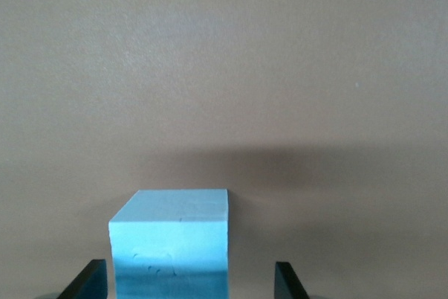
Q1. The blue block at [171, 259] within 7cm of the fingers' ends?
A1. Yes.

